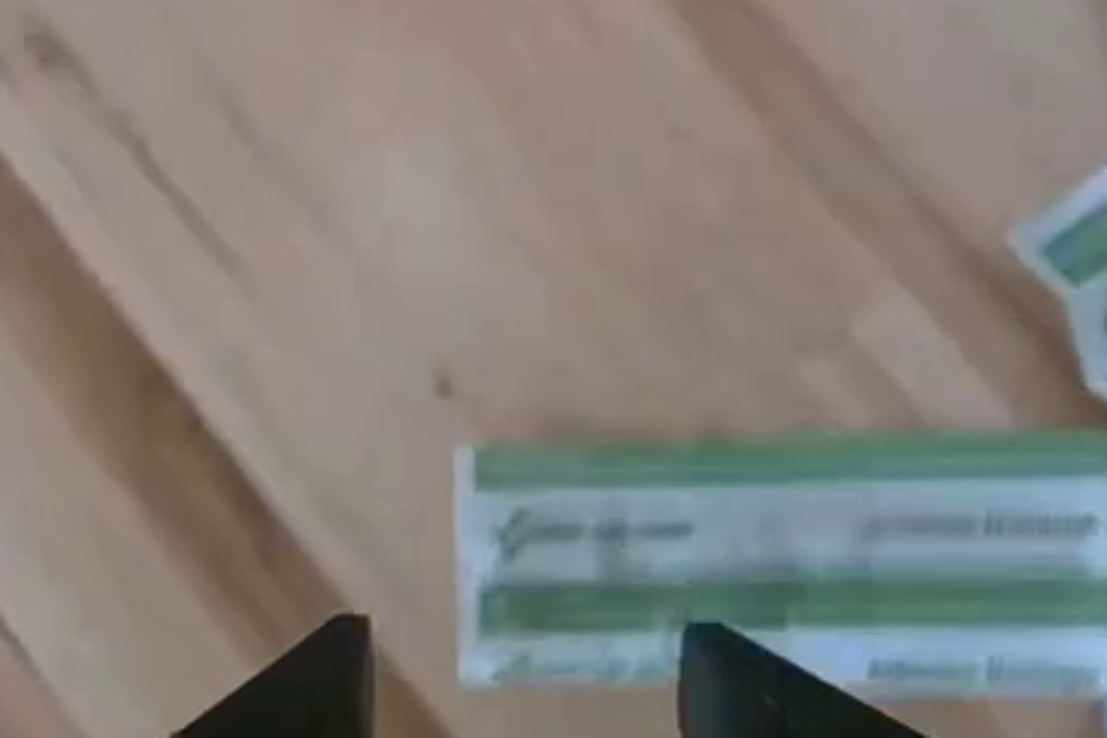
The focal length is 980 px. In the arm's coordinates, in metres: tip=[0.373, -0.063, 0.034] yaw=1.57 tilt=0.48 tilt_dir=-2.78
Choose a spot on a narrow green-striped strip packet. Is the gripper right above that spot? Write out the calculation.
Narrow green-striped strip packet: pixel (796, 561)
Where the gripper would land: (565, 663)
Gap right in the image ≈ 0.031 m
Gap up in the image ≈ 0.014 m
Image right, in the arm's axes = (cos(yaw), sin(yaw)) = (cos(1.57), sin(1.57)) = (0.001, 1.000)
Image up, in the arm's axes = (-sin(yaw), cos(yaw)) = (-1.000, 0.001)
Move = gap right × image right + gap up × image up = 0.031 × (0.001, 1.000) + 0.014 × (-1.000, 0.001) = (-0.014, 0.031) m
Goal = tip + move = (0.373, -0.063) + (-0.014, 0.031) = (0.359, -0.032) m
Length of the move = √((-0.014)² + 0.031²) = 0.034 m
Lined up (within 0.02 m)? 0.034 ≥ 0.02, so no
